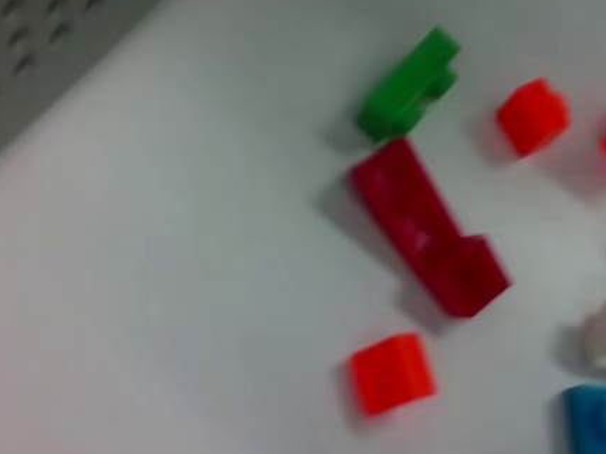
Input: Which side of centre would the small red cube at x=532, y=117 appear on in a copy of this photo wrongly mirrored left-to-right once, right or left?
Output: Left.
Input: A horizontal line sweeps down the photo from the top edge. Which of the long red block at x=457, y=266 or the small red cube at x=532, y=117 does it touch first?
Output: The small red cube.
